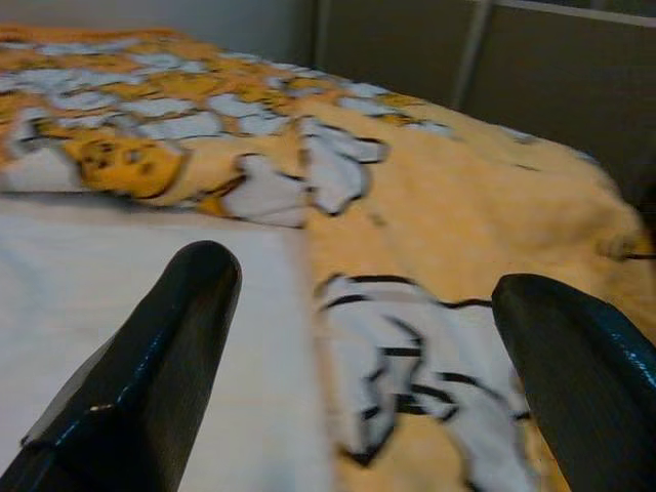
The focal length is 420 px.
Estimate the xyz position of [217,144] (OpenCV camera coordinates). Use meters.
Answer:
(-0.126, -0.115, 0.466)

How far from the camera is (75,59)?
869 millimetres

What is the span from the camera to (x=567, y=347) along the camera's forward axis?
7.5 cm

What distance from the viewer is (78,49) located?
3.096 feet

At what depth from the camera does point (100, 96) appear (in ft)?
2.282

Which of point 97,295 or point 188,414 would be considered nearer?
point 188,414

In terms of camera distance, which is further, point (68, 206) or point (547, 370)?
point (68, 206)

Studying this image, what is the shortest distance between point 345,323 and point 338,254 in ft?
0.244

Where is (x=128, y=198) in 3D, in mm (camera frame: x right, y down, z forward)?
(-212, -51, 439)

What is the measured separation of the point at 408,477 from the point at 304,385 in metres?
0.085

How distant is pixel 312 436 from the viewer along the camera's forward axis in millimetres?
257

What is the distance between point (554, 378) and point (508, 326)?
1.9 cm

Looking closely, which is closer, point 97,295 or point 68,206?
point 97,295

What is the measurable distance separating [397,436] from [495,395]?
0.096 metres

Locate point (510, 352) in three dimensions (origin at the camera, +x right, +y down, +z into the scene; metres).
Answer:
(0.043, 0.025, 0.100)

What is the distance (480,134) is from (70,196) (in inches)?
25.60

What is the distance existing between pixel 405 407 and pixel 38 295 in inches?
11.45

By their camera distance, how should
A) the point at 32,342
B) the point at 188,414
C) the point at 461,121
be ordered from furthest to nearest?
the point at 461,121
the point at 32,342
the point at 188,414

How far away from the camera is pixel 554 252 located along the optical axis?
0.430 meters

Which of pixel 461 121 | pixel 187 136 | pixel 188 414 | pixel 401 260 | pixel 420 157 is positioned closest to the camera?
pixel 188 414

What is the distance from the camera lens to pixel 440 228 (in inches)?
15.66

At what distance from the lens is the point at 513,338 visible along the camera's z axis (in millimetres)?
97

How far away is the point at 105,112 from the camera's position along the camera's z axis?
62.7 centimetres
